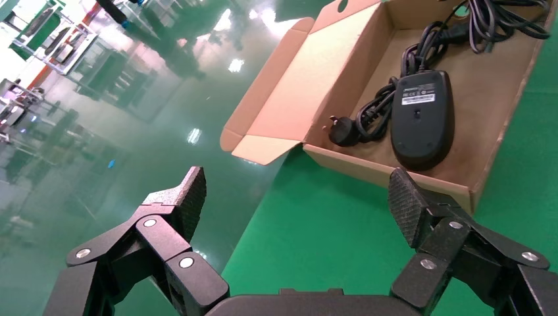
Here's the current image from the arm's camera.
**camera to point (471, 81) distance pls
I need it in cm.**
31.0

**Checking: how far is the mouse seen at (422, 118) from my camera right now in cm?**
27.2

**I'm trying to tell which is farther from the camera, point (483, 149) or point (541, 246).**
point (483, 149)

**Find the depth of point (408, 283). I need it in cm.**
7.7

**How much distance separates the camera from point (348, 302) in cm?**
7.1

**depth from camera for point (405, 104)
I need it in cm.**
29.0

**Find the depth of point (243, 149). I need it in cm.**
44.1

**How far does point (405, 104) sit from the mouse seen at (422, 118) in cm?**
2.6

